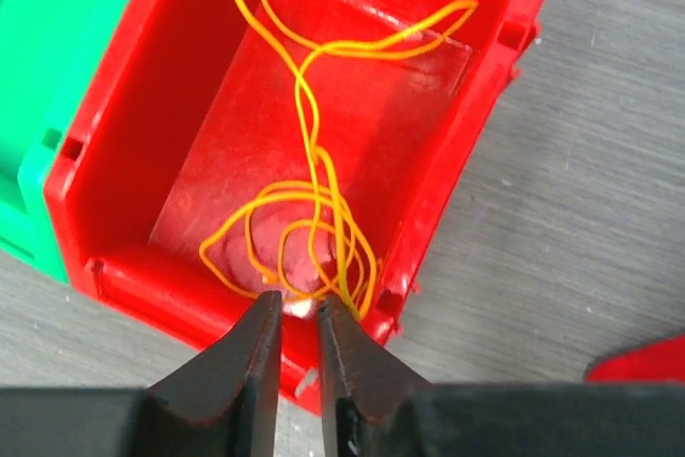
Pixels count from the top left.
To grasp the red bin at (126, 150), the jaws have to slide left.
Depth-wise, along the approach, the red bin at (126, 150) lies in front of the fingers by six centimetres.
